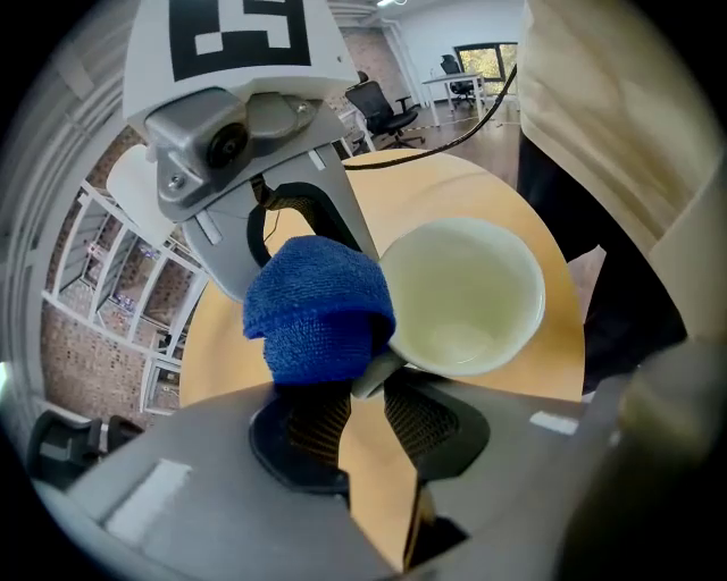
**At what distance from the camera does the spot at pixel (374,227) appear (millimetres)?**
Estimated at 258mm.

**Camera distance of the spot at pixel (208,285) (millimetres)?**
Approximately 541mm.

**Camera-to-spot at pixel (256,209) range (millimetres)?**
Its depth is about 69mm.

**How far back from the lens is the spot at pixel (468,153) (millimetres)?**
The camera is 1657mm from the spot at pixel (468,153).

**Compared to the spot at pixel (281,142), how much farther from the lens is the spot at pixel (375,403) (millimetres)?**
The spot at pixel (375,403) is 75mm farther back.

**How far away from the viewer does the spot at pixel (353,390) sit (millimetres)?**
98mm from the camera.

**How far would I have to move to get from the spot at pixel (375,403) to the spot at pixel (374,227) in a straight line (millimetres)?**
About 232mm.

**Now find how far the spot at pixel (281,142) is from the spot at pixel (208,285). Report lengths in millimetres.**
Around 760mm.

